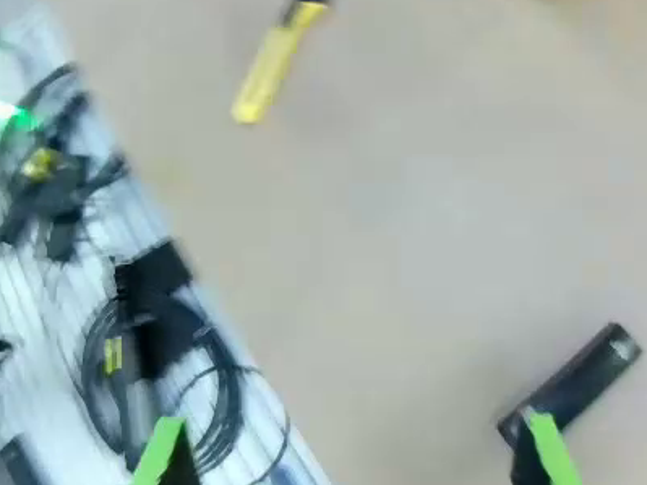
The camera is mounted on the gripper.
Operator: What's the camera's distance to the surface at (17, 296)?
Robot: Its depth is about 76.4 centimetres.
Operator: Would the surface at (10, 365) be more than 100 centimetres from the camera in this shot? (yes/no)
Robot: No
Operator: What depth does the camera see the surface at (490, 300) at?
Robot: Roughly 43.4 centimetres.
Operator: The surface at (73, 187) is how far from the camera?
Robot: It's 74.3 centimetres away.
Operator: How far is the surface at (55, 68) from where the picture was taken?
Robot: It's 78.7 centimetres away.
